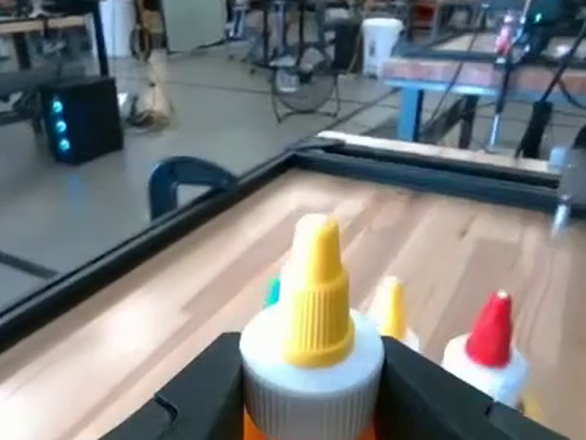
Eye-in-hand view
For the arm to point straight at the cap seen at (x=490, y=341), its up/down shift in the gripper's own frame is 20 millimetres down.
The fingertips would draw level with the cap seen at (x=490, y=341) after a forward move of 50 millimetres.
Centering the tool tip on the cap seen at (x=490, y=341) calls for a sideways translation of 60 millimetres right.
